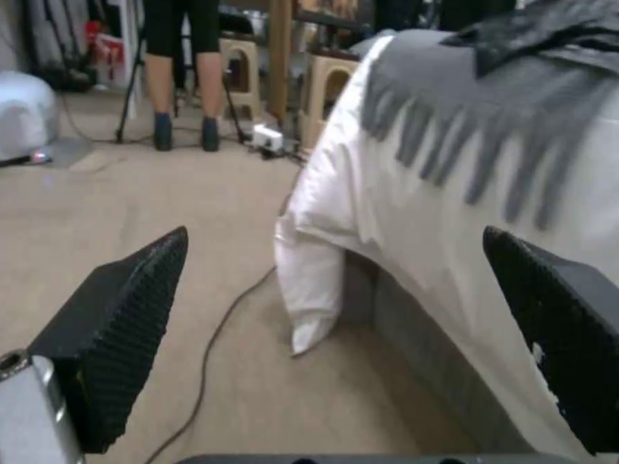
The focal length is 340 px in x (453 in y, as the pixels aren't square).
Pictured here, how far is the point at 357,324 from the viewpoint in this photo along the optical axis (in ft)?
2.789

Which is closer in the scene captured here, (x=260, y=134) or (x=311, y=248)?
(x=311, y=248)

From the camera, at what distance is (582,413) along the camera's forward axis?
82 millimetres

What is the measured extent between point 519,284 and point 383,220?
0.467m

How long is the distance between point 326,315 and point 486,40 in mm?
495

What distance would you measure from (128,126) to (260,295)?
147.9 centimetres

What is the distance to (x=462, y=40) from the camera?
1.584 ft

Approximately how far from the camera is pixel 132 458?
0.551m

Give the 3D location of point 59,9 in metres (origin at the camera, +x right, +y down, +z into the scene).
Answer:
(-1.770, -1.182, 2.344)

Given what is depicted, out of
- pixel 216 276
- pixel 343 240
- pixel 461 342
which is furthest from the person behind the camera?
pixel 216 276

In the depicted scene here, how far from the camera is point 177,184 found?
4.652 feet

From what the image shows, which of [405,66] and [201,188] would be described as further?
[201,188]

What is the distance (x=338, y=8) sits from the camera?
1.871 meters

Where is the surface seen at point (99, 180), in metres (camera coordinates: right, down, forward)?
(-0.848, -0.156, 1.342)

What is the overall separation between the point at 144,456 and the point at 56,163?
1.254 metres

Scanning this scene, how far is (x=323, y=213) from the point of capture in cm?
65.5

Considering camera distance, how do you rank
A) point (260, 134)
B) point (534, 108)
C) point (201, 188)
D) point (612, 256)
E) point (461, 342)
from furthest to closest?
1. point (260, 134)
2. point (201, 188)
3. point (461, 342)
4. point (534, 108)
5. point (612, 256)

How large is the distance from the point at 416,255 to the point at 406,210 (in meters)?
0.054

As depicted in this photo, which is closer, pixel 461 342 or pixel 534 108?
pixel 534 108

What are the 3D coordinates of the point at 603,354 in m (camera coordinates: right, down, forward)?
(0.066, 0.021, 0.075)

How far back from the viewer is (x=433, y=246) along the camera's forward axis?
46.9cm

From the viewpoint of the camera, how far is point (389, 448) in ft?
2.039

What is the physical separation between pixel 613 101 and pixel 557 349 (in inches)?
12.02
